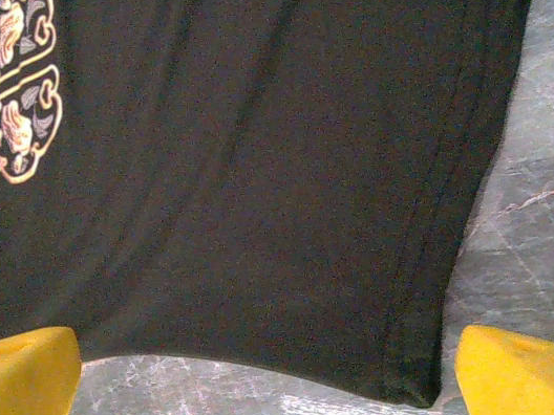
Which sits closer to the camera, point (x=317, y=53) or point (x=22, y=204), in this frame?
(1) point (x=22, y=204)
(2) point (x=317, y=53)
(2)

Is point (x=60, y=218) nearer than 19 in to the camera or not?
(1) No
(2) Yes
(2)

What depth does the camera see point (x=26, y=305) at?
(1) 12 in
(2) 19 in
(1)

